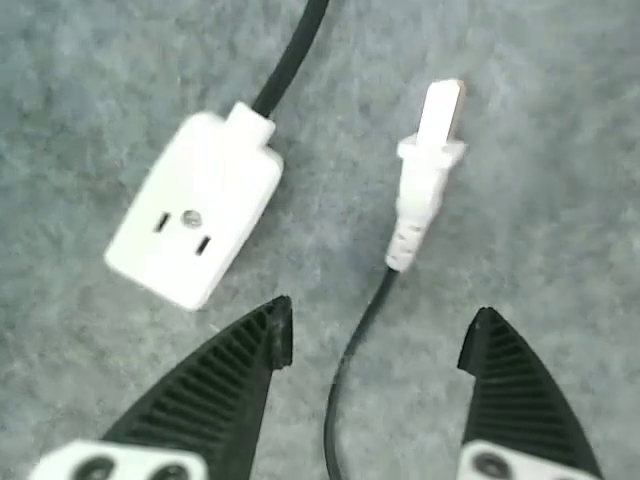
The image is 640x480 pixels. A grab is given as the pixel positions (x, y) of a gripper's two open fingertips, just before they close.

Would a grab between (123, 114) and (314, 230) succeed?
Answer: Yes

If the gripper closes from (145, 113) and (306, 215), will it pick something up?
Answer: Yes

